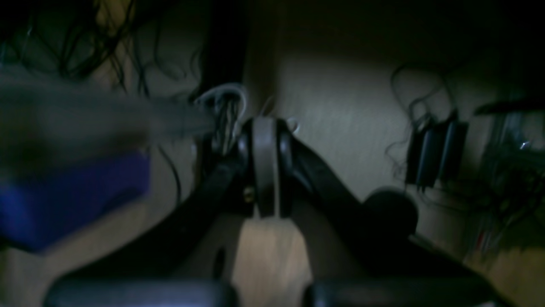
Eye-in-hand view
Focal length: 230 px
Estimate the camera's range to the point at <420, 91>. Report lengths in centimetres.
39.4 centimeters
